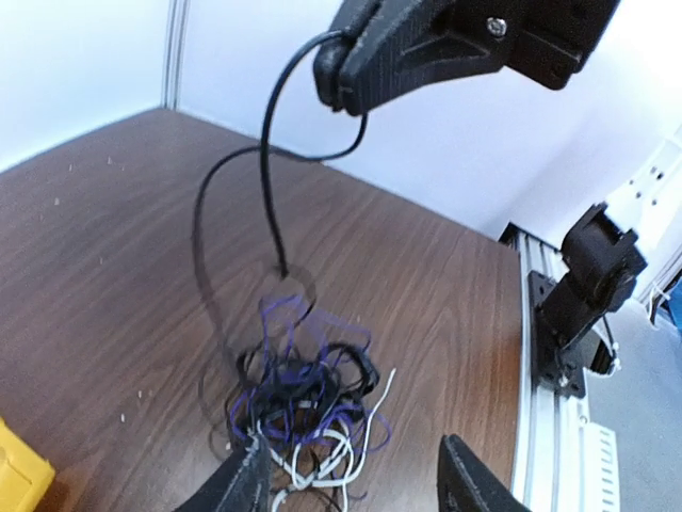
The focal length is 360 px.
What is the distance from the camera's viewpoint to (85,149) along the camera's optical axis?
0.421m

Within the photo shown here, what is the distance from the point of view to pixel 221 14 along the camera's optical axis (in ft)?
1.692

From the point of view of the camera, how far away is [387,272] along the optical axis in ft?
1.257

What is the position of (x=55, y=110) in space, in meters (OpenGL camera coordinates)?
(-0.470, 0.249, -0.403)

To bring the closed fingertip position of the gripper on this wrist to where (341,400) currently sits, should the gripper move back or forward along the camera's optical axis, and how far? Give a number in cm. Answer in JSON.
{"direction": "forward", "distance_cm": 13.8}

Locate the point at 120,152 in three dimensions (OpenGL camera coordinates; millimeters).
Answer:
(-336, 168, -435)

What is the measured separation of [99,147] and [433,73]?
541mm

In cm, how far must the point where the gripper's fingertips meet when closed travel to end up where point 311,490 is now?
13.9

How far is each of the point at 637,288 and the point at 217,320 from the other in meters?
0.654

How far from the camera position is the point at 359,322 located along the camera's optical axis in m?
0.319

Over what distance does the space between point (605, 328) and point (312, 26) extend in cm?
62.6

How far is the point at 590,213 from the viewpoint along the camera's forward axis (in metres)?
0.300

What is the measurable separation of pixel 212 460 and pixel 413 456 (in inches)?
5.48

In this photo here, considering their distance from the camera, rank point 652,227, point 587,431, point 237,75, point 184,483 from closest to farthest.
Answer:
1. point 184,483
2. point 652,227
3. point 587,431
4. point 237,75

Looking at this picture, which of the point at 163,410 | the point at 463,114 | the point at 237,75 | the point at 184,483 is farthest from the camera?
the point at 237,75

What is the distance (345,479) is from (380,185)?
0.478 metres

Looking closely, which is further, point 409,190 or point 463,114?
point 409,190

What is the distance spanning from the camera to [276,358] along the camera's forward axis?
26.5 cm

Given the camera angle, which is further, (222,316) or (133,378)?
(222,316)

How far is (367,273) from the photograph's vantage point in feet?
1.223

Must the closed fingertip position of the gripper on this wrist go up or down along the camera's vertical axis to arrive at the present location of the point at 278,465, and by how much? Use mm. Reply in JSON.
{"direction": "down", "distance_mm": 75}

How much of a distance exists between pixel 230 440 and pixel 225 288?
0.140 meters

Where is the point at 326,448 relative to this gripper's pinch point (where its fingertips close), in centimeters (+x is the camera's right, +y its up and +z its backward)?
(-1.7, -7.0, -12.8)

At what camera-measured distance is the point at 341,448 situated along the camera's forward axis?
222mm

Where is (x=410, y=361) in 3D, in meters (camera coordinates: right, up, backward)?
(0.053, -0.081, -0.300)

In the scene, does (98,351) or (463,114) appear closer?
(98,351)

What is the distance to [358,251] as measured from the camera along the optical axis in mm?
398
